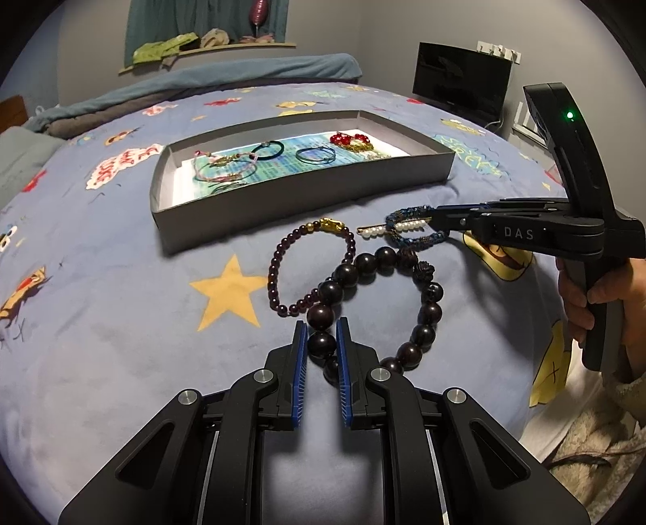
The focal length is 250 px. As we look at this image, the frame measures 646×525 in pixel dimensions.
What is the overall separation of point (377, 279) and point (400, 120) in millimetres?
478

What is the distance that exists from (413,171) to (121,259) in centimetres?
26.5

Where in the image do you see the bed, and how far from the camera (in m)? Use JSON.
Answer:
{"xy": [121, 323], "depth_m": 0.111}

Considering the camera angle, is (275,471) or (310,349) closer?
(275,471)

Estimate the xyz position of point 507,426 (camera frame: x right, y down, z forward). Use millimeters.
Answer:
(106, 92, 91)

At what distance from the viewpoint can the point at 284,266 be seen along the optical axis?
154 millimetres

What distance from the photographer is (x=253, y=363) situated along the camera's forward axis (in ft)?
0.378

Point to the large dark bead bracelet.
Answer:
[376,303]

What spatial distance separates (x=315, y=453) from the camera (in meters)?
0.090

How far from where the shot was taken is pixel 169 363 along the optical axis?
105 millimetres

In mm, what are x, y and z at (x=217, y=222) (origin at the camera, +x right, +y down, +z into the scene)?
(-72, -30, 155)

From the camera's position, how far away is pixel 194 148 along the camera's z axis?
0.860 ft

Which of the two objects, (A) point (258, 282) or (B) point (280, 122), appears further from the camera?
(B) point (280, 122)

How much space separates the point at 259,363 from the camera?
11.6cm

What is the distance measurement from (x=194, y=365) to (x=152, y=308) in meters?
0.047

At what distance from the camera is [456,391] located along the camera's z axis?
6.5cm

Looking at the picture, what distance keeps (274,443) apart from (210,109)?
2.436 ft

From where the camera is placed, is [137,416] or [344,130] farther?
[344,130]

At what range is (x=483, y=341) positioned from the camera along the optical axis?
13.0 centimetres
